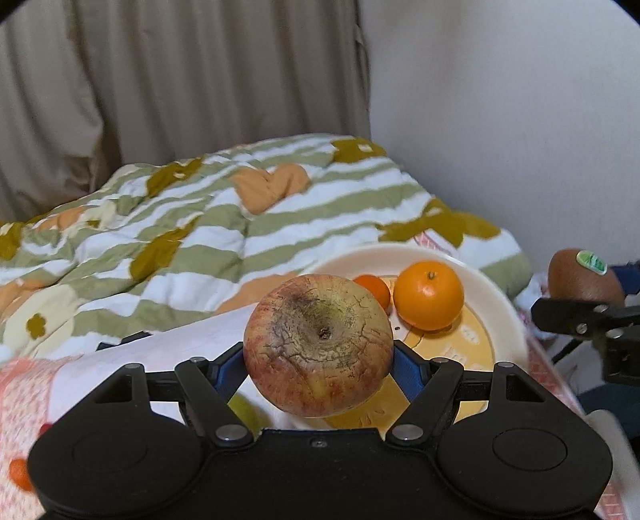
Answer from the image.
The wrinkled red-yellow apple at (318, 346) and point (379, 74): how much farther off is the second one?
[A] 422 mm [B] 829 mm
Answer:
B
What distance is point (546, 193) from the camera at?
[A] 729 mm [B] 519 mm
Answer:
B
Find the distance between point (261, 94) and the camera.
[A] 1071 mm [B] 1623 mm
Answer:
A
The cream plate at (496, 308) is how far from the camera?
[A] 391 mm [B] 224 mm
Answer:
B
Tell me how far into the scene point (478, 344) sits, measured from the camera.
[A] 221 mm [B] 136 mm
Answer:
A
Compare the depth of point (409, 50) and point (314, 315); which is closer to the camera?
[A] point (409, 50) [B] point (314, 315)
Answer:
B
Give the depth of point (97, 211) relative to the camera.
[A] 779 mm [B] 368 mm
Answer:
A
The wrinkled red-yellow apple at (318, 346) is how far from the cream plate at (496, 308)?
[A] 114 mm [B] 186 mm [C] 71 mm
Answer:
B
